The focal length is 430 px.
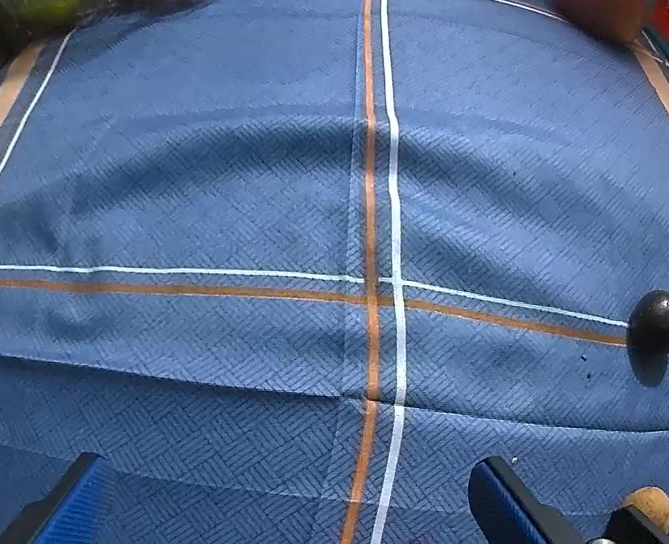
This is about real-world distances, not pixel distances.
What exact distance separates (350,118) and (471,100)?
0.065m

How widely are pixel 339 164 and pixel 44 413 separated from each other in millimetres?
153

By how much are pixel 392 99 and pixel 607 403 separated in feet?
0.525

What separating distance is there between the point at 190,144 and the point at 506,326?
147 millimetres

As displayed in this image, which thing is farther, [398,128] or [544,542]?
[398,128]

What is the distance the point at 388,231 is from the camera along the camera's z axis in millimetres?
160

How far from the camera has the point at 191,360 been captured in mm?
139

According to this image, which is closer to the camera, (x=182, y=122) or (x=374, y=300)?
(x=374, y=300)

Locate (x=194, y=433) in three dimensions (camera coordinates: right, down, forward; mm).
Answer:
(-46, 53, 130)

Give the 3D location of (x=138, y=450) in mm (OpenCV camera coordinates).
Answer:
(-67, 60, 126)

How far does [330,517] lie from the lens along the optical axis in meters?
0.121

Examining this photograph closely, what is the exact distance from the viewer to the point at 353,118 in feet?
0.580

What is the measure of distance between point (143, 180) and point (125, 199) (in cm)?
1.1

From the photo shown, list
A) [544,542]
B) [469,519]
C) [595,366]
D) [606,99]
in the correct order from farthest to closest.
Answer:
[606,99], [595,366], [469,519], [544,542]

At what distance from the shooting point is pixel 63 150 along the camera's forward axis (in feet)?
0.574

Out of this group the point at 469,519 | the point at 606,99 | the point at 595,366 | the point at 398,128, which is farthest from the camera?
the point at 606,99

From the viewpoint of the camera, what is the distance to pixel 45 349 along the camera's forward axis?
0.451 feet

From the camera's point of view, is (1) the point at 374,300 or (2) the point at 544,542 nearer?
(2) the point at 544,542

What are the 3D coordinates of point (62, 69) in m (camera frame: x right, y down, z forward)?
(-0.161, -0.133, 0.205)

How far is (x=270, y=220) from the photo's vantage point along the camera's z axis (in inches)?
6.39

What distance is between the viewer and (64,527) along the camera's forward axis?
6.8cm

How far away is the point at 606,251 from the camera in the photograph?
6.51 inches

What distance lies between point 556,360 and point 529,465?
41 millimetres
